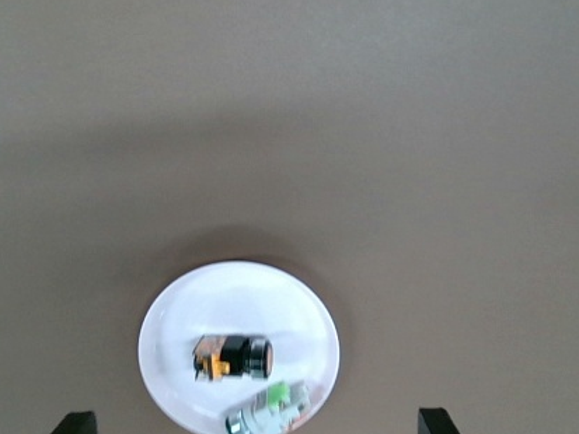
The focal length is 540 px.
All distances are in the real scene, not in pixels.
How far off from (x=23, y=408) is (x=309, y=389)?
0.28 m

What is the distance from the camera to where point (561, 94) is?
454 mm

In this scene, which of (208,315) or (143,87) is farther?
(208,315)

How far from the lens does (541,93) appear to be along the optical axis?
45.3cm

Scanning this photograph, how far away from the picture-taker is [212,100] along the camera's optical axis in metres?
0.45

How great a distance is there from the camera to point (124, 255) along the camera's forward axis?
0.49m

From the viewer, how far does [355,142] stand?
18.23 inches

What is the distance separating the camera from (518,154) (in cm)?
46.6

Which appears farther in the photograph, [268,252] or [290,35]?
[268,252]

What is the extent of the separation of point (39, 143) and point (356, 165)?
272mm

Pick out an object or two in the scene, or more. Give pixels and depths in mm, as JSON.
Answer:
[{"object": "orange switch", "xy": [232, 356], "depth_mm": 478}, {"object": "pink plate", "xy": [180, 319], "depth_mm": 502}]

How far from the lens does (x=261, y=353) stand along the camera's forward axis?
478mm

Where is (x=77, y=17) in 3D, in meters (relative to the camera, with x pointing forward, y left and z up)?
(0.436, 0.170, 0.161)

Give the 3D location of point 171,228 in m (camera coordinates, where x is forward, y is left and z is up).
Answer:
(0.484, 0.105, -0.011)

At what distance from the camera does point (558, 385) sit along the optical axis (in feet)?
1.72

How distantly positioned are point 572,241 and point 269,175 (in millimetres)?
280

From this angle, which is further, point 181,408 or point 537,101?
point 181,408

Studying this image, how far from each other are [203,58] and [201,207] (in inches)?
5.00
